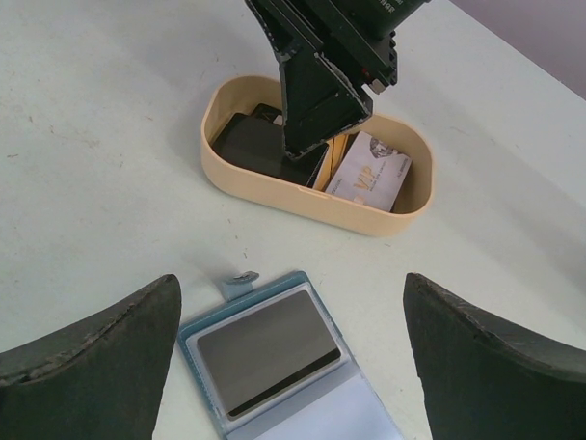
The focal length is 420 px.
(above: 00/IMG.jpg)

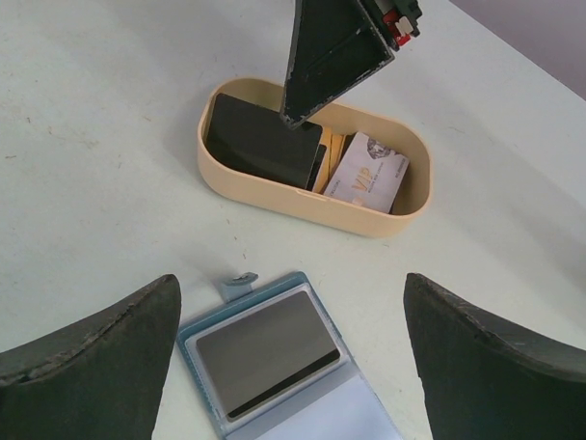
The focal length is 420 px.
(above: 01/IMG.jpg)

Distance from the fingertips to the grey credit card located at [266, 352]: 5.7 in.
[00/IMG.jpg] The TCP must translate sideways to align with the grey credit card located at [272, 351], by 0.6 in to the left.
